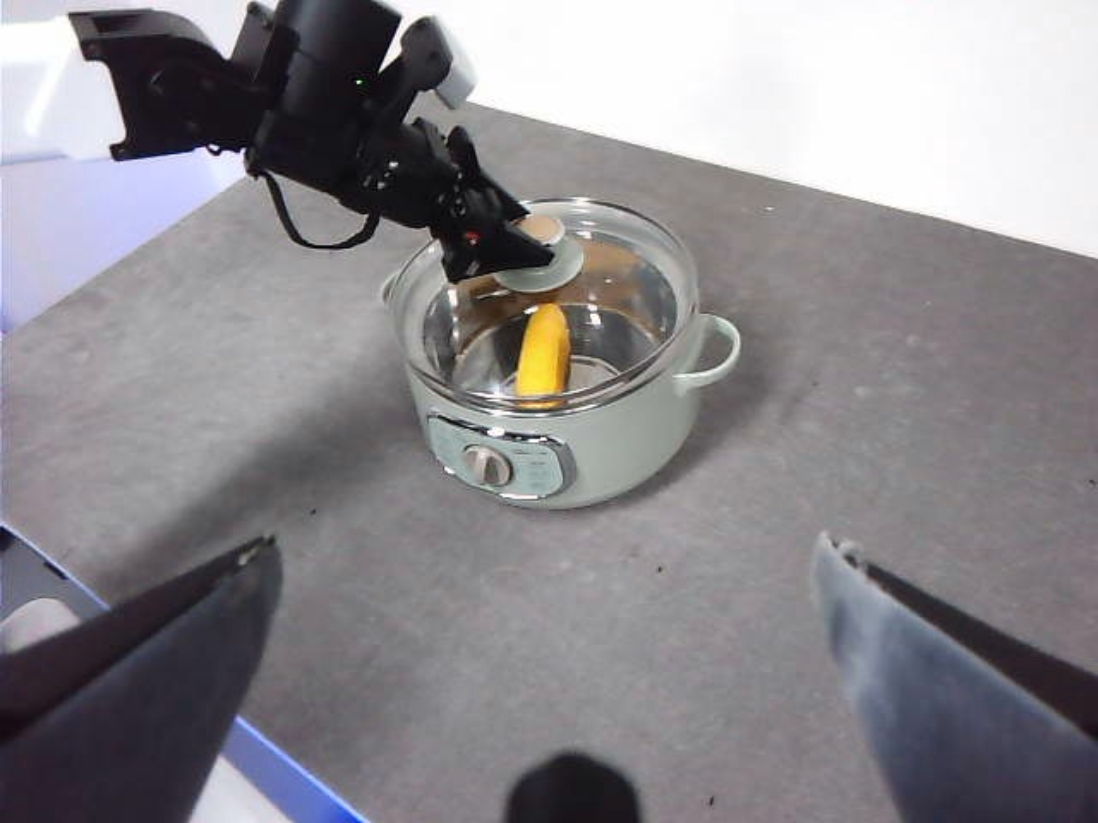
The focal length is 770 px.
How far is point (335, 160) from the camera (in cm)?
45.0
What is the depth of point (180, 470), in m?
0.707
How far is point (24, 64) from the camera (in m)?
0.355
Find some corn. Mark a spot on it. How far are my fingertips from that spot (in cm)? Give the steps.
Where the fingertips would meet: pixel (562, 558), depth ~ 13.4 cm
Corn: pixel (544, 352), depth ~ 63.6 cm
Forward = object depth - fingertip depth = 63.6 - 13.4 = 50.2 cm
Right of the fingertips ~ -1.5 cm
Down from the fingertips ~ -7.3 cm
Distance = sqrt(forward**2 + right**2 + down**2) = sqrt(50.2**2 + (-1.5)**2 + (-7.3)**2) = 50.8 cm
